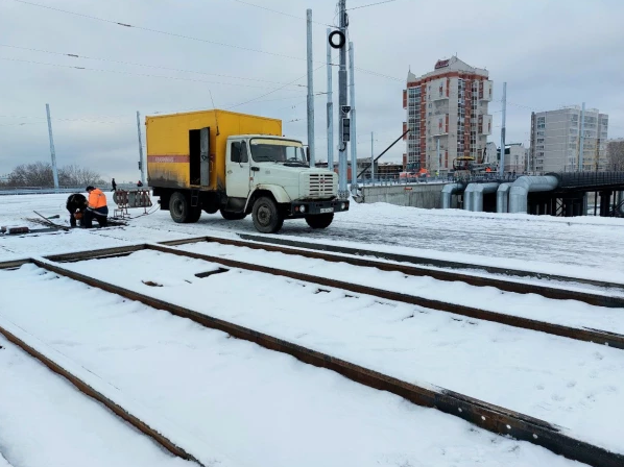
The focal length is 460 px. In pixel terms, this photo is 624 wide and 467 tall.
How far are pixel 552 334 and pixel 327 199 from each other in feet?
27.1

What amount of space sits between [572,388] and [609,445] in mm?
928

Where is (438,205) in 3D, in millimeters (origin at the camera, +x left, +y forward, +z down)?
(-10277, 36945, -2244)

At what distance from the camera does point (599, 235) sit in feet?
37.4

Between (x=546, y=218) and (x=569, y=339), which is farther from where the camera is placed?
(x=546, y=218)

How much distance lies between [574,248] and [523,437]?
8.02 metres

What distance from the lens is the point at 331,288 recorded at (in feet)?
19.8

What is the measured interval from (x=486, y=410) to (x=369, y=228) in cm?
1063

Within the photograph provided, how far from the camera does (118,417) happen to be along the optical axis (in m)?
2.95

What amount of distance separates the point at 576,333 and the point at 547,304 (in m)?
1.21

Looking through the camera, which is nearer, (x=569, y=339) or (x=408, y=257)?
(x=569, y=339)

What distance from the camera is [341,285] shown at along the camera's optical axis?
597cm

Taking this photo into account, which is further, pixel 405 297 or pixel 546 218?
pixel 546 218

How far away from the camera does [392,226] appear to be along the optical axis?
44.7 feet

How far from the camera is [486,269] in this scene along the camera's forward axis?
6994 millimetres

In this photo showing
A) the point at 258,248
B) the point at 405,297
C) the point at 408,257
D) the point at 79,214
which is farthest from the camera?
the point at 79,214

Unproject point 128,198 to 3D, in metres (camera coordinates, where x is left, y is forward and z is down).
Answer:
(8.20, 20.43, -1.57)

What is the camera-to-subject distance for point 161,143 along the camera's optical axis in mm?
14502

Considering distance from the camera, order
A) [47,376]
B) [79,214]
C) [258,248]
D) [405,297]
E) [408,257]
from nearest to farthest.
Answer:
[47,376] → [405,297] → [408,257] → [258,248] → [79,214]

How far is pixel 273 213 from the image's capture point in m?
11.8

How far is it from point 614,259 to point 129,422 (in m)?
8.53

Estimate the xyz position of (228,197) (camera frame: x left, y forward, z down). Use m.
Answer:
(2.41, 13.10, -1.04)

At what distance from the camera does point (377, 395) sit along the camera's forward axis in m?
3.18
